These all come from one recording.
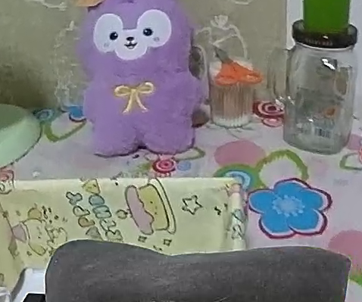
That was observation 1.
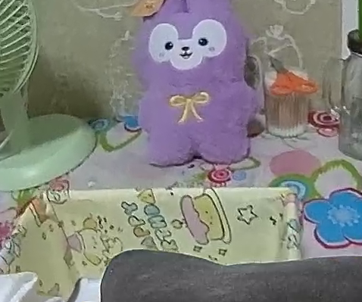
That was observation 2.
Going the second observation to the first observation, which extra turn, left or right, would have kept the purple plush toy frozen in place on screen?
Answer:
left
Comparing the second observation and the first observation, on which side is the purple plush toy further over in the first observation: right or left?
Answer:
left
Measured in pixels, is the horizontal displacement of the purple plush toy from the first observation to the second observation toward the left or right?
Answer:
right
